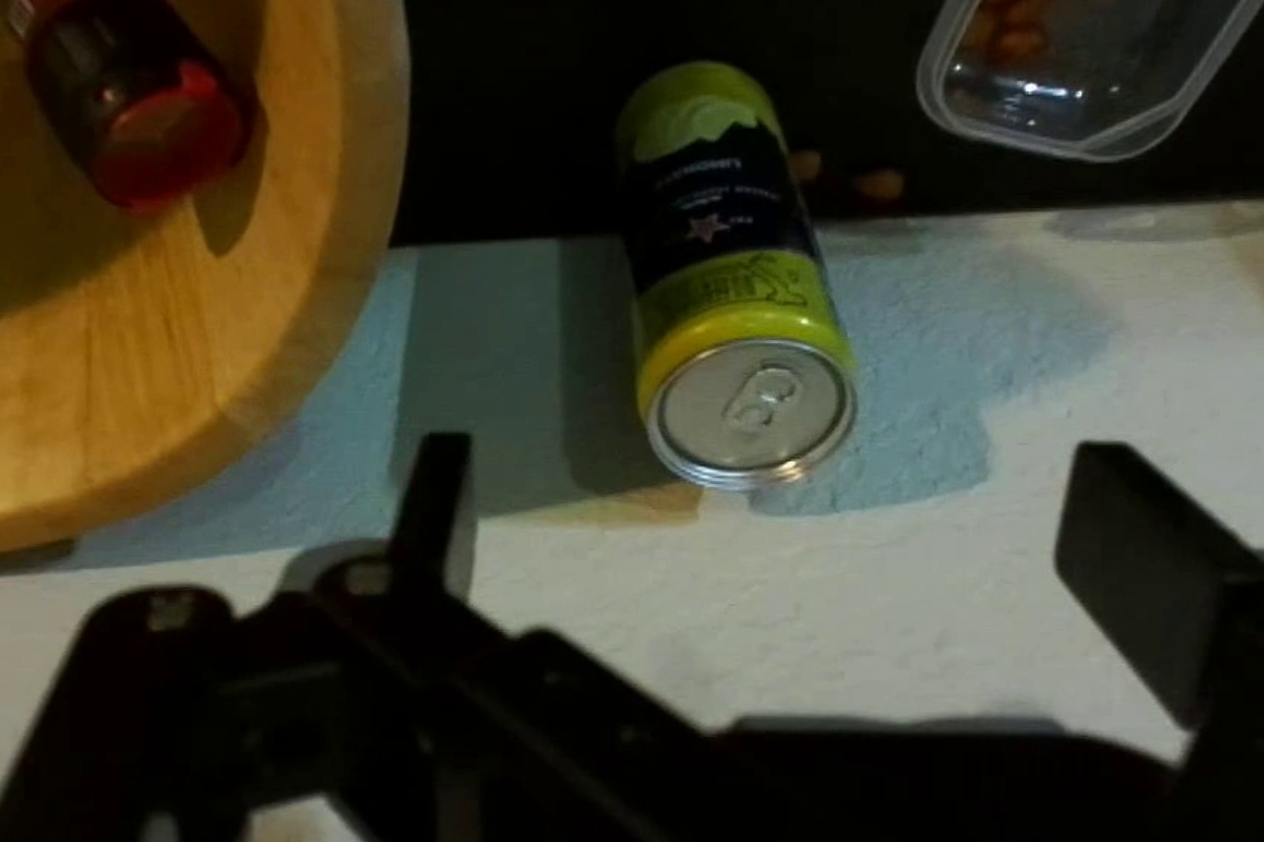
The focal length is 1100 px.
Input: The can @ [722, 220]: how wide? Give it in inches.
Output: 2in
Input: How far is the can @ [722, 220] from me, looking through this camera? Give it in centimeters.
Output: 30cm
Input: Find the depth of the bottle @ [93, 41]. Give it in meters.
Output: 0.25m
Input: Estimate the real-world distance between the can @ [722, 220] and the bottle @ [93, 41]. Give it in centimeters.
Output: 16cm
